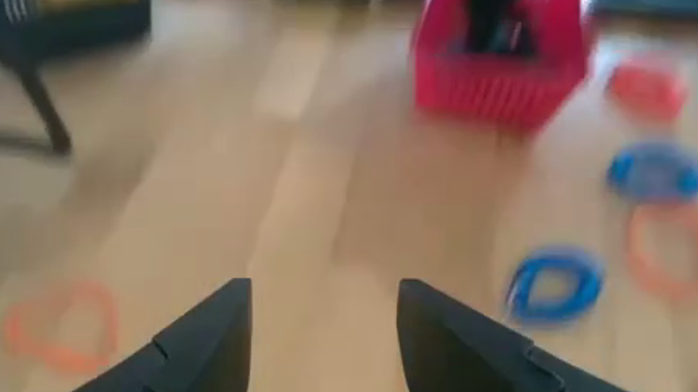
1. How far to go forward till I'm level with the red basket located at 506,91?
Looks like 245 mm.
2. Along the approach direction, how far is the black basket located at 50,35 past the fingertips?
About 338 mm along the axis.
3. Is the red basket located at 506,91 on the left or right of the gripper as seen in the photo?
The answer is right.
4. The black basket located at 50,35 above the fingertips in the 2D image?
Yes.
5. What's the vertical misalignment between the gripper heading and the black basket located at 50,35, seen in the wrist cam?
53 mm up relative to the gripper axis.
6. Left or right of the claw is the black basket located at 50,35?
Left, no doubt.
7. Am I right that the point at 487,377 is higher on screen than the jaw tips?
No.
